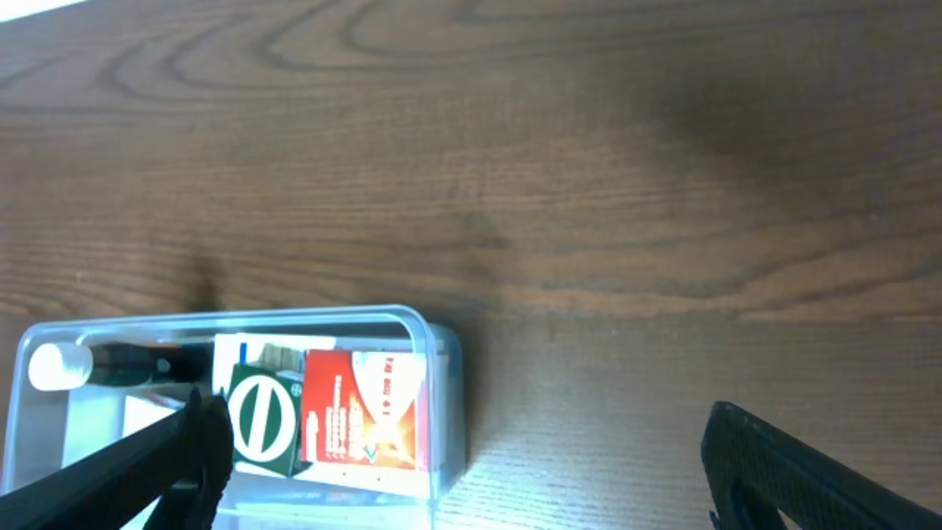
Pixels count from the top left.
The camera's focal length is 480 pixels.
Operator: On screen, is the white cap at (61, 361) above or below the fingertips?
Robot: above
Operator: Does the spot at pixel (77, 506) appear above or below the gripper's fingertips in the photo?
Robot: below
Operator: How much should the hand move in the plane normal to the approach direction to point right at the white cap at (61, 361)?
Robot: left: 0.260 m and down: 0.111 m
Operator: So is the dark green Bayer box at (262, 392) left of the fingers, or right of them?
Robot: left
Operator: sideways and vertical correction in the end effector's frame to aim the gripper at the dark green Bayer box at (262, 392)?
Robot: left: 0.139 m and down: 0.141 m
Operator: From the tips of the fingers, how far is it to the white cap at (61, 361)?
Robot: approx. 0.333 m
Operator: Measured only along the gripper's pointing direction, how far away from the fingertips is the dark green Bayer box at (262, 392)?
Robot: approx. 0.183 m
